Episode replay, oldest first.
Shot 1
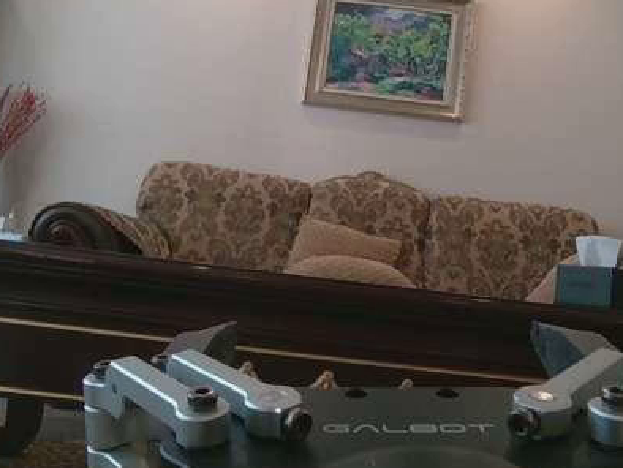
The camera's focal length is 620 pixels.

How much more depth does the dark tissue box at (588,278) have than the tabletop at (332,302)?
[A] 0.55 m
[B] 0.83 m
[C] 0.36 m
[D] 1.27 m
C
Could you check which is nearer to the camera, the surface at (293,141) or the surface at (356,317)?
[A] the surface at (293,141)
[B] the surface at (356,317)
B
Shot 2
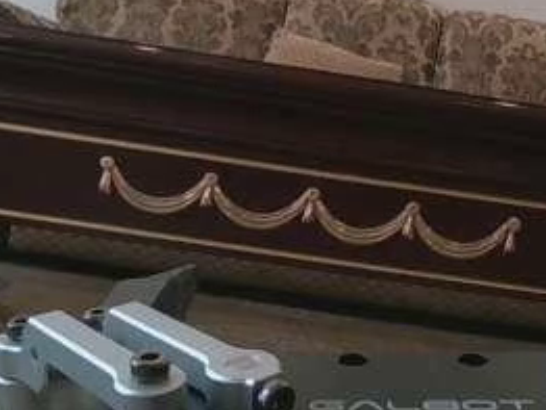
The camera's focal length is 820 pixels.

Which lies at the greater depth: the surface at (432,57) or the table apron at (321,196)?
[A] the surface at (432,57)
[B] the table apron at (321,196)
A
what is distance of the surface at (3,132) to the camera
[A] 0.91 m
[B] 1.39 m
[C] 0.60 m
A
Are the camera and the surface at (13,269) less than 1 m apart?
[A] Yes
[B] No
B
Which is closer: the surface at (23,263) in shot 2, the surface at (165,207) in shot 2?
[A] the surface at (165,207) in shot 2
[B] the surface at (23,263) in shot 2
A
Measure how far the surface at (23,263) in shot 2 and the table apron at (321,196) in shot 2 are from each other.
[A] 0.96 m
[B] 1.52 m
B
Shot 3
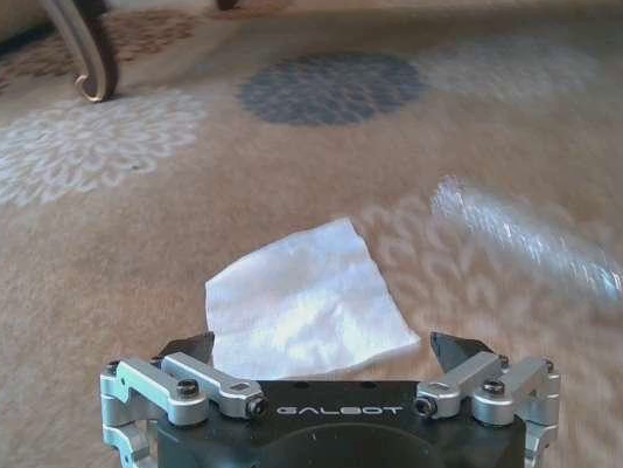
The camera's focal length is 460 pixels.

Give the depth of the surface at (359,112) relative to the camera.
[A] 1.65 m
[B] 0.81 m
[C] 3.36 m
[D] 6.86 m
B
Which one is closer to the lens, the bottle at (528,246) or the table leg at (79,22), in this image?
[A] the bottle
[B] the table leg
A
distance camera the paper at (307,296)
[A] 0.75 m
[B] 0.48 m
B
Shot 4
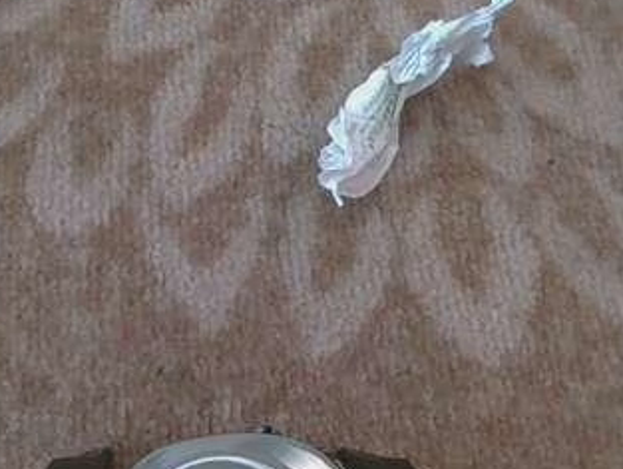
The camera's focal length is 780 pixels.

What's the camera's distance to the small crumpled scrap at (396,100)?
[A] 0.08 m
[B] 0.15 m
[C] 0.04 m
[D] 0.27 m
D
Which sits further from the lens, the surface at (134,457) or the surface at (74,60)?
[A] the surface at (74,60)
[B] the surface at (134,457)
A
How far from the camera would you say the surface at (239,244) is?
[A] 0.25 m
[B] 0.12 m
A
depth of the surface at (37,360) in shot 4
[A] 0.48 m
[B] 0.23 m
B
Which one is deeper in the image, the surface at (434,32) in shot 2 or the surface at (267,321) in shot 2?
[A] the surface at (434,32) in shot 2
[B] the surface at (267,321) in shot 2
A
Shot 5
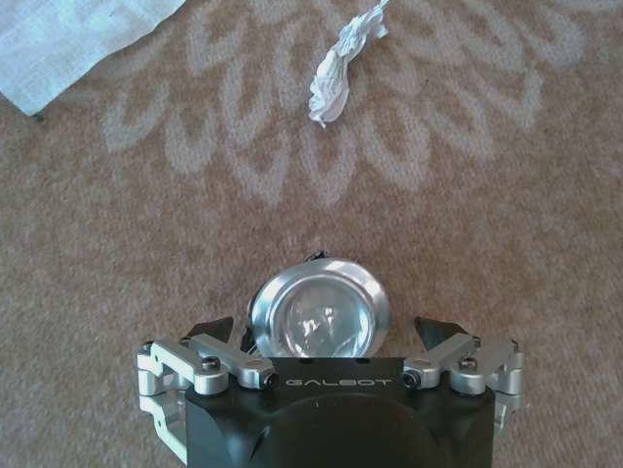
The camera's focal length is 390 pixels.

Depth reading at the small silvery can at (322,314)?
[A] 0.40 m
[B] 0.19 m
B
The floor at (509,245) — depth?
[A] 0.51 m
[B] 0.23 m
B
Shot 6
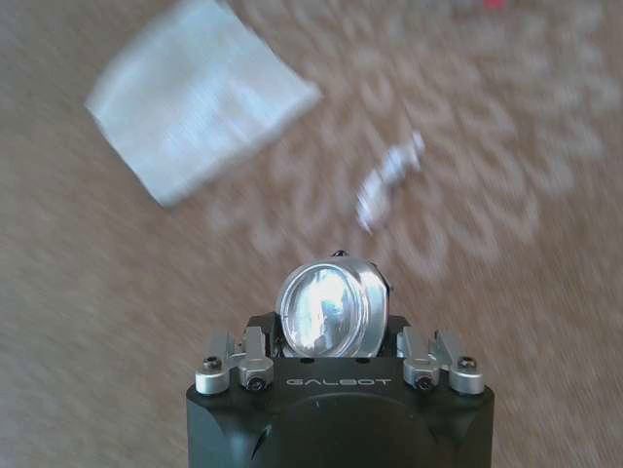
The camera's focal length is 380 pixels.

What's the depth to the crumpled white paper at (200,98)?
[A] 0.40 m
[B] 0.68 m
A
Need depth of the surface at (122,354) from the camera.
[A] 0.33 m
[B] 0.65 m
A
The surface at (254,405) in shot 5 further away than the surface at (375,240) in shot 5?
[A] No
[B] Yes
A
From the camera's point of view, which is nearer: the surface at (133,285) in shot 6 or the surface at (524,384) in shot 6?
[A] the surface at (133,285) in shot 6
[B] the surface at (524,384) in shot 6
B
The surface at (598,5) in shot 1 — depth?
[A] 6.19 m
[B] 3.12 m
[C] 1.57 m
B
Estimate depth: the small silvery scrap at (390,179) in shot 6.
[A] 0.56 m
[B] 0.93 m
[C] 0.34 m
C
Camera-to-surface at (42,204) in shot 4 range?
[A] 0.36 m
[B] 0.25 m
B
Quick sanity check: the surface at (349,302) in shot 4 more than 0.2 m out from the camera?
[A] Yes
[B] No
A
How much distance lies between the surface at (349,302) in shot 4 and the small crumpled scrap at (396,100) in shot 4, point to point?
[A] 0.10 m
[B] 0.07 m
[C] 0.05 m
B
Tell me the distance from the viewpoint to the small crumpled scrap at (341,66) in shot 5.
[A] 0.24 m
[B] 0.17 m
A
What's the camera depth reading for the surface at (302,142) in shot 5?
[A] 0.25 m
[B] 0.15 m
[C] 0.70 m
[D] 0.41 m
A
